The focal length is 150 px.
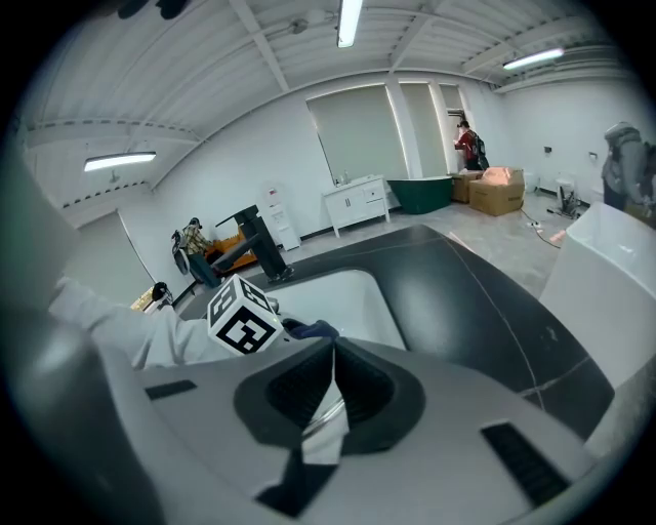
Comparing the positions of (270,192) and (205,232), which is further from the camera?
(205,232)

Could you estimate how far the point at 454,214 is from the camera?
2.035 m

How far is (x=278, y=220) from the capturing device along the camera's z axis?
2646 millimetres

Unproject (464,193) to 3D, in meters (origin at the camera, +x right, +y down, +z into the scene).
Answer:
(2.339, -1.239, 2.127)

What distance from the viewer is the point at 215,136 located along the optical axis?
201.8 cm

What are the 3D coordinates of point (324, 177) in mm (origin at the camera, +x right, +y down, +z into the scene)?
(-164, -1540, 2599)

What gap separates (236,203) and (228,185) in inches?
15.86

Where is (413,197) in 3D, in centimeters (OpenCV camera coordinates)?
(132.2, -108.0, 228.0)

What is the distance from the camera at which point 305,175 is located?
2558mm

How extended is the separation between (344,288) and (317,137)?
2.974m

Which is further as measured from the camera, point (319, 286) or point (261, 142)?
point (261, 142)

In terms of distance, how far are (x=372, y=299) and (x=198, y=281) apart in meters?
4.210

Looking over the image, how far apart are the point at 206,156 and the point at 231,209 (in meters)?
1.225

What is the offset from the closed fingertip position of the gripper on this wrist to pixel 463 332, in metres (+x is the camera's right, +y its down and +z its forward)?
(0.153, 0.026, 0.028)

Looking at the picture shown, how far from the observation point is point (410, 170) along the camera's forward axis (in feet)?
8.687

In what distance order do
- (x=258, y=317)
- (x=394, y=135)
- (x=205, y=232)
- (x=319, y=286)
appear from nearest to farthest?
1. (x=258, y=317)
2. (x=319, y=286)
3. (x=394, y=135)
4. (x=205, y=232)

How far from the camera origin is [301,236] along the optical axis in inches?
121.72

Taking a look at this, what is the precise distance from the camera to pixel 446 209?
7.443 feet

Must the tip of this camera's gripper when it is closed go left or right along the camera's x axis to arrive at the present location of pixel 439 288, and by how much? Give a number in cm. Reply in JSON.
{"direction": "right", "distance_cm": 15.9}

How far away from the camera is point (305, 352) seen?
0.089m

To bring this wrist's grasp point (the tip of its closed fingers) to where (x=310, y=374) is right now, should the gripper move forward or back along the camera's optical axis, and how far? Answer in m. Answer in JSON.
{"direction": "back", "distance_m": 0.024}

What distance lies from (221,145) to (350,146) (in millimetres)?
2420

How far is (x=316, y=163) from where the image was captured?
97.44 inches

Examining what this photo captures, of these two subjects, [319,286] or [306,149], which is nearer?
[319,286]

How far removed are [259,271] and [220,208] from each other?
166.5cm

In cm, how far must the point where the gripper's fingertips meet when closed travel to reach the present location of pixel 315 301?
23.7

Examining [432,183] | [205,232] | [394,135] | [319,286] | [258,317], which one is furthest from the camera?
[205,232]
